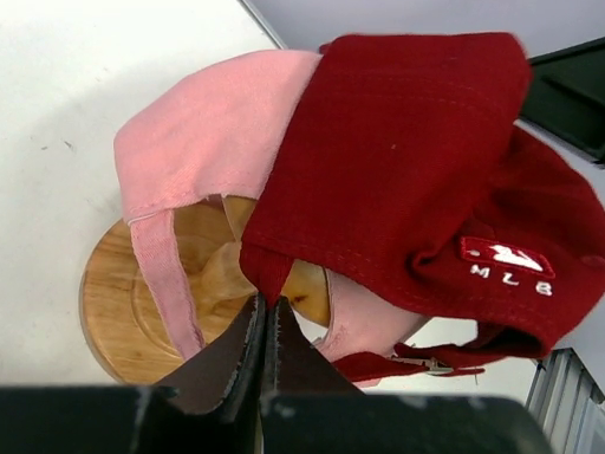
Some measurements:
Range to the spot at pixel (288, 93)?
183 mm
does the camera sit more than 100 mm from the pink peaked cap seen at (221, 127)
yes
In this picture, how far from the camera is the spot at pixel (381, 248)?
136 mm
